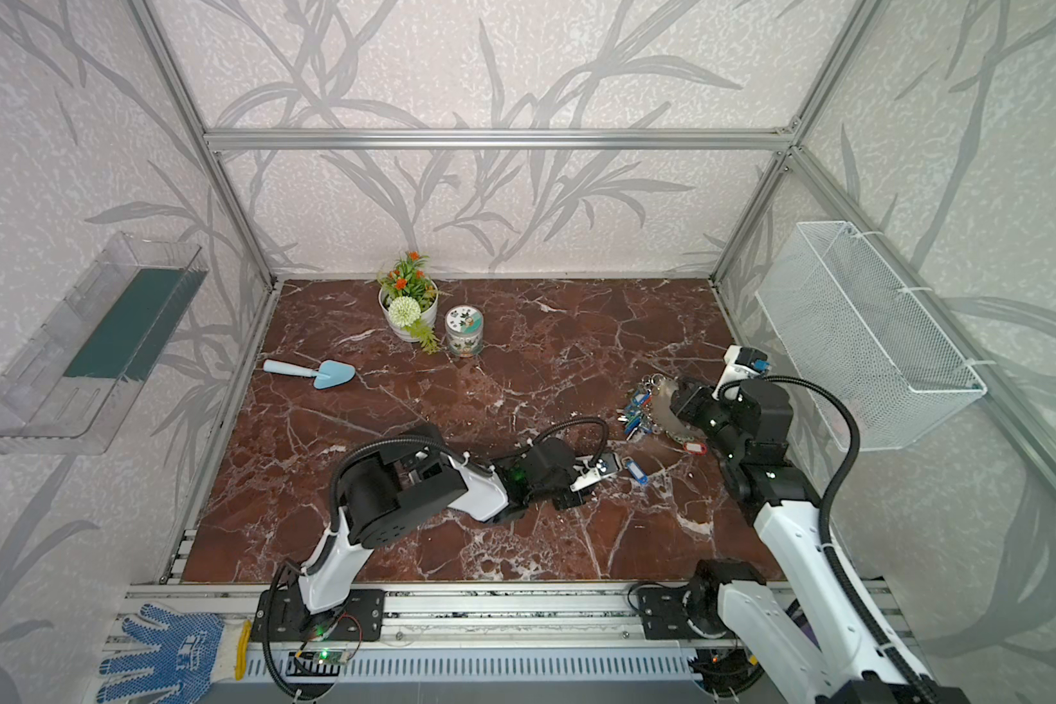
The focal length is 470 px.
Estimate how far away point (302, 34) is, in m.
0.842
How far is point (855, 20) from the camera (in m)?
0.803
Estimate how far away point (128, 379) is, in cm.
61.5
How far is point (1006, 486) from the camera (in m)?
0.609
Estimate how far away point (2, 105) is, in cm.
57.7
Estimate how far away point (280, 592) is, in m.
0.766
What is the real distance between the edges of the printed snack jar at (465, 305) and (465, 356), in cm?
11.4
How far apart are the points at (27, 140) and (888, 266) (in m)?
1.238
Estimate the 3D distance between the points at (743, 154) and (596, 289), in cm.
43.5
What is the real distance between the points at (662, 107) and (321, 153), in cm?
71.2
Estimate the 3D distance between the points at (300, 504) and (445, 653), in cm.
35.4
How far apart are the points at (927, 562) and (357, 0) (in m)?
1.268
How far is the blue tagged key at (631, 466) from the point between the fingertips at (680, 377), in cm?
21.1
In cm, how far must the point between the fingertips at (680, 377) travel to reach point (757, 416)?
22.4
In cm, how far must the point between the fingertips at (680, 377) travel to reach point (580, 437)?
24.0
